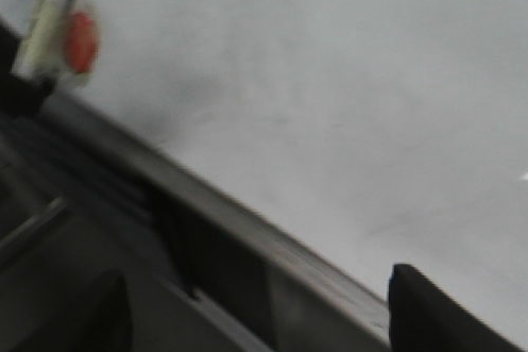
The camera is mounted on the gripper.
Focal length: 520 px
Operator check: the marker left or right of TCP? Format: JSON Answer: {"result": "left"}
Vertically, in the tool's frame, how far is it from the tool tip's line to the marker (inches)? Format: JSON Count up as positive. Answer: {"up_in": 1.2}
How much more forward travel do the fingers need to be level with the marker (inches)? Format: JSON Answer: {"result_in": 6.0}
